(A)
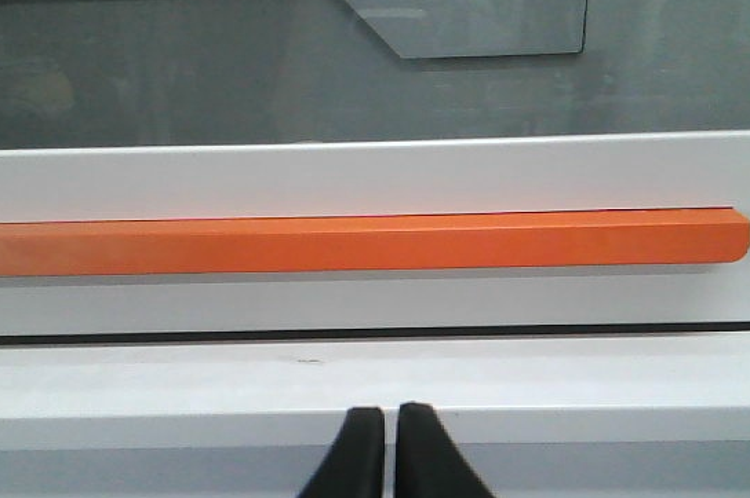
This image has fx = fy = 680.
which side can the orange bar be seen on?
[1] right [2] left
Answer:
1
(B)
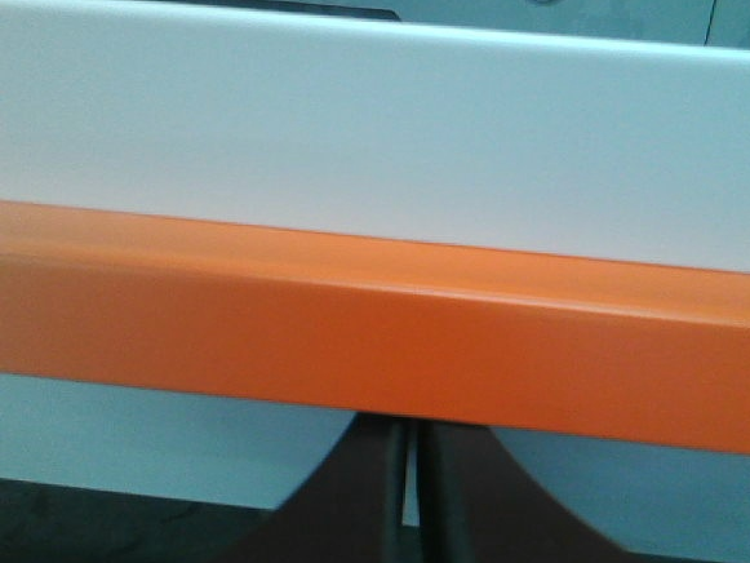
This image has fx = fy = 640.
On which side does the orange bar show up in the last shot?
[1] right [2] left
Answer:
1
